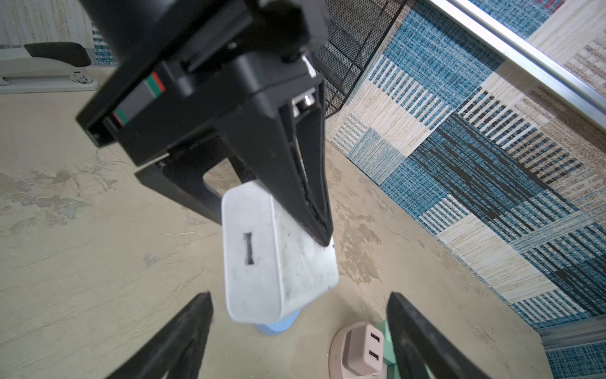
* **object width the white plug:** 6 cm
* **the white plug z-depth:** 9 cm
